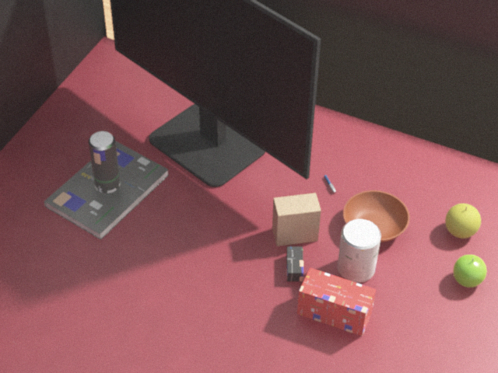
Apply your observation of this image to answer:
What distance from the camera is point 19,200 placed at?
6.875ft

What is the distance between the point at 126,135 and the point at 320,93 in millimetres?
559

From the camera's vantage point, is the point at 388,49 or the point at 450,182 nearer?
the point at 450,182

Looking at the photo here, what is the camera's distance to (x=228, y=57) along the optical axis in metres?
1.961

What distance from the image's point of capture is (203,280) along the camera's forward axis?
1.960 metres

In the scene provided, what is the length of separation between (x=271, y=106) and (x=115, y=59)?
1.954 ft

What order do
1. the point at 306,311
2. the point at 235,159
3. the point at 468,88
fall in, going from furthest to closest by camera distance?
the point at 468,88
the point at 235,159
the point at 306,311

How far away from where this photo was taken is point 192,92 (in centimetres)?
212.5

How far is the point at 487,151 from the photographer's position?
7.962 feet

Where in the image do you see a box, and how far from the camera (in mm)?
(335, 301), 1840 mm

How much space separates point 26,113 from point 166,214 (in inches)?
16.66

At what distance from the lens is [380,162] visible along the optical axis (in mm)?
2182

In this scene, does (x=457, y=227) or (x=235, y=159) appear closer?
(x=457, y=227)

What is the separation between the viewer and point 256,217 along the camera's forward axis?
2071mm

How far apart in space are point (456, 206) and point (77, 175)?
78.1 cm

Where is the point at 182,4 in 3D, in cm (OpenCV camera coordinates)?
(-12.9, -35.5, 197.4)

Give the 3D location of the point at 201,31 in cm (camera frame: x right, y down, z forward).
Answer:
(-9.2, -30.3, 197.8)

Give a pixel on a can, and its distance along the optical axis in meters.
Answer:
(104, 162), 2.014 meters

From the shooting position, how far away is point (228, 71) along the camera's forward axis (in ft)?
6.525
